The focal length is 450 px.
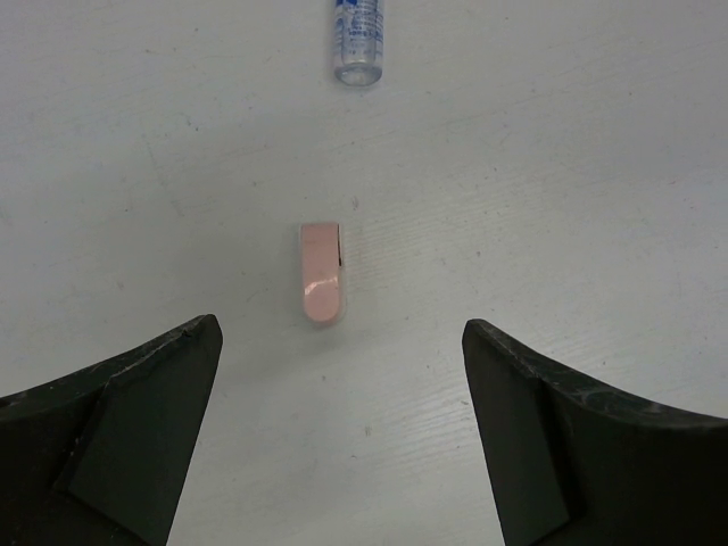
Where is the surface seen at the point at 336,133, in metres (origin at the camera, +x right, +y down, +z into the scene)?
(-0.013, -0.098, 0.306)

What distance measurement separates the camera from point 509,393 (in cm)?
10.6

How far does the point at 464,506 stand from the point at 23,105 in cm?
40.6

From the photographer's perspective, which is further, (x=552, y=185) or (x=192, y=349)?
(x=552, y=185)

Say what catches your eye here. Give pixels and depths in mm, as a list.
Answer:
- pink eraser (321, 288): 260 mm
- bottle (358, 39): 286 mm

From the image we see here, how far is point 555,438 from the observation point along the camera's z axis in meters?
0.082

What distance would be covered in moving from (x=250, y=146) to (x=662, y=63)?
29.2cm

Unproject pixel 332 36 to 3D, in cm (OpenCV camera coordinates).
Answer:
(-1.6, -16.8, 30.9)

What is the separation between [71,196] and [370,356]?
9.13 inches

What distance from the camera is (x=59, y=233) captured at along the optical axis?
11.89 inches

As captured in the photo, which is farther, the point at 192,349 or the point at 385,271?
the point at 385,271

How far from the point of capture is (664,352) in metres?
0.296

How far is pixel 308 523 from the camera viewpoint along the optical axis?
0.290 m

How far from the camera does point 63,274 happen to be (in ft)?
0.986

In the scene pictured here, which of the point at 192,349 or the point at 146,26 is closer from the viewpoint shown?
the point at 192,349

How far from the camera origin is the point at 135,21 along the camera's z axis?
12.25 inches

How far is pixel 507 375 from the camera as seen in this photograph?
0.107 metres

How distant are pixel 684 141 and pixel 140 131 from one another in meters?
0.375
